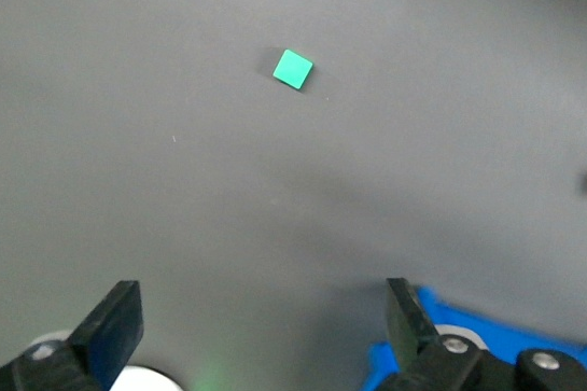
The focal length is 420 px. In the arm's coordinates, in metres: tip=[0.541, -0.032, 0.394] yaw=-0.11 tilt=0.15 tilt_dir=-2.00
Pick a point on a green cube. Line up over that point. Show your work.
Green cube: at (293, 68)
Where the gripper would land: (297, 126)
Offset right in the image ≈ -0.003 m
Offset up in the image ≈ 0.077 m
Image right, in the arm's axes = (cos(yaw), sin(yaw)) = (cos(-0.11), sin(-0.11)) = (0.994, -0.110)
Image up, in the arm's axes = (-sin(yaw), cos(yaw)) = (0.110, 0.994)
Move = offset right × image right + offset up × image up = -0.003 × (0.994, -0.110) + 0.077 × (0.110, 0.994) = (0.005, 0.077) m
Goal = tip + move = (0.541, -0.032) + (0.005, 0.077) = (0.546, 0.045) m
Distance to move = √(0.005² + 0.077²) = 0.077 m
Lined up to begin with (within 0.02 m)? 0.077 ≥ 0.02, so no
